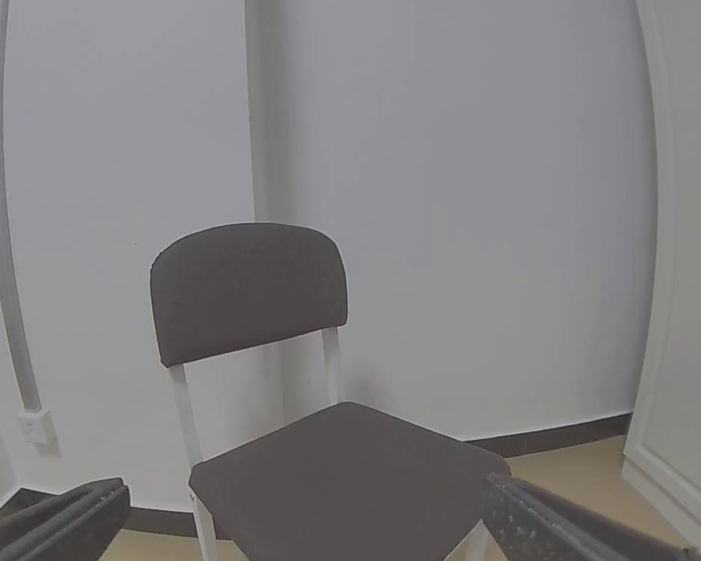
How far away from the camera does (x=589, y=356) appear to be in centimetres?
119.5

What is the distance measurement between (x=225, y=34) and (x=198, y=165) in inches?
11.17

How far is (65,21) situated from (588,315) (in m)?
1.660

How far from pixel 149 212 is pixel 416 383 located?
2.853 ft

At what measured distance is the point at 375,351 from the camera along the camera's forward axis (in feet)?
3.669

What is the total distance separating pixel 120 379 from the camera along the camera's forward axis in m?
0.786

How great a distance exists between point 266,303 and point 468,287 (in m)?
0.680

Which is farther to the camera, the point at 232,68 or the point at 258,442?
the point at 232,68

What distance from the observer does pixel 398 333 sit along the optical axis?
3.662 feet

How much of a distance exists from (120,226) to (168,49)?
1.287ft

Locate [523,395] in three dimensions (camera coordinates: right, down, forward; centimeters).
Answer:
(56.6, 36.4, 119.1)

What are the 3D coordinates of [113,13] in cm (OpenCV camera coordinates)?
(-50.1, -59.6, 65.2)

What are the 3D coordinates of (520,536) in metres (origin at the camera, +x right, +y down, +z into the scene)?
(0.037, 0.053, 0.069)

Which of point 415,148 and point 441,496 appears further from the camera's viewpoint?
point 415,148

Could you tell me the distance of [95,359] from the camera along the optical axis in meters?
0.773

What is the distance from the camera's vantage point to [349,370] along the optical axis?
112.0 centimetres

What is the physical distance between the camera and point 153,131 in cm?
70.8

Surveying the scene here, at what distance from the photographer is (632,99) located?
107.3 centimetres

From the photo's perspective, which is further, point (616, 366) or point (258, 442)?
point (616, 366)

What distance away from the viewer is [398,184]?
1.049 metres

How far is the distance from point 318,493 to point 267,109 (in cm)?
92.1

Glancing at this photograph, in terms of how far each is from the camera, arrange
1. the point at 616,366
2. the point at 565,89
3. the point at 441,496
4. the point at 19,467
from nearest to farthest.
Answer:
the point at 441,496 → the point at 19,467 → the point at 565,89 → the point at 616,366

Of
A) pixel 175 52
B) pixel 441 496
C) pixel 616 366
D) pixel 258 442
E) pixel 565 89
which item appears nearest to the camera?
pixel 441 496
